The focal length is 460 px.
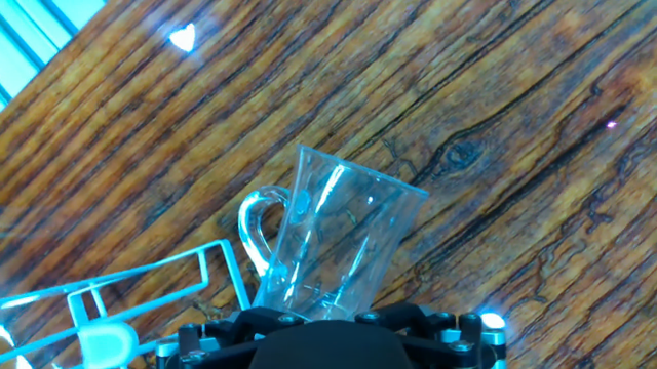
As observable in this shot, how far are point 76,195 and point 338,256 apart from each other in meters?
0.220

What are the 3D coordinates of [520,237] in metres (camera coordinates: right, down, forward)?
(0.133, 0.033, 0.330)

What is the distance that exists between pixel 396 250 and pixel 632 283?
0.162 metres

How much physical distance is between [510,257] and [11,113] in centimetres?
41.2

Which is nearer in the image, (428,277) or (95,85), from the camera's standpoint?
(428,277)

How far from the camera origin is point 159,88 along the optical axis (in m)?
0.369

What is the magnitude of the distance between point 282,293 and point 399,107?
160 millimetres

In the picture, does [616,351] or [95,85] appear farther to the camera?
[95,85]

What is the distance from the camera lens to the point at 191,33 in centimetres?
36.8

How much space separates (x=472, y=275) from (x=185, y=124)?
246 millimetres

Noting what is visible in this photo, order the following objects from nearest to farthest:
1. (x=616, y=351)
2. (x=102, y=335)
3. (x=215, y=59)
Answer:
1. (x=102, y=335)
2. (x=616, y=351)
3. (x=215, y=59)

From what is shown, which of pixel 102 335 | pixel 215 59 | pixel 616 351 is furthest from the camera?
pixel 215 59

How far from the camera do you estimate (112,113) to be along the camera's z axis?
373mm

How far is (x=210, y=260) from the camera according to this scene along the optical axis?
0.358 m

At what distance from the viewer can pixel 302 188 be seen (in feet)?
1.049

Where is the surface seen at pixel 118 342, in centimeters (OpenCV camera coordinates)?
(-8.9, 6.3, 19.4)

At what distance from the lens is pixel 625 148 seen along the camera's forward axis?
324 mm

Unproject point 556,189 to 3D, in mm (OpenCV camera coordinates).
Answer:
(158, -1, 328)

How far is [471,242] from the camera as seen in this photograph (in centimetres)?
33.4

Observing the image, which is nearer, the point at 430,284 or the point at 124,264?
the point at 430,284

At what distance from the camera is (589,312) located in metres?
0.322

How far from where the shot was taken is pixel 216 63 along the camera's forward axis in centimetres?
36.4

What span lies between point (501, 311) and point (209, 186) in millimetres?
235
